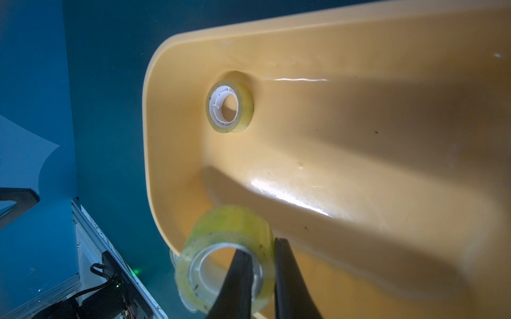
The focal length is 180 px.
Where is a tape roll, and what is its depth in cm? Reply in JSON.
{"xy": [226, 88], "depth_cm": 15.2}
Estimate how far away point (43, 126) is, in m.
0.400
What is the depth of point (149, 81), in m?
0.136
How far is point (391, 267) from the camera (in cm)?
12.7
